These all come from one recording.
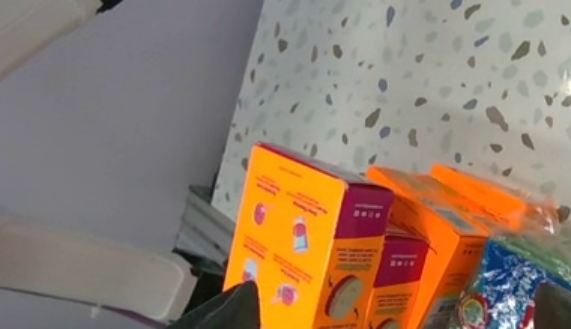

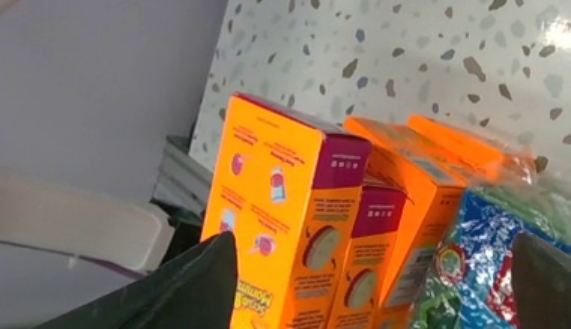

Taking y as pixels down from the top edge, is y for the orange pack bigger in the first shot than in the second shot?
yes
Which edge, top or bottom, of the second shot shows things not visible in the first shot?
bottom
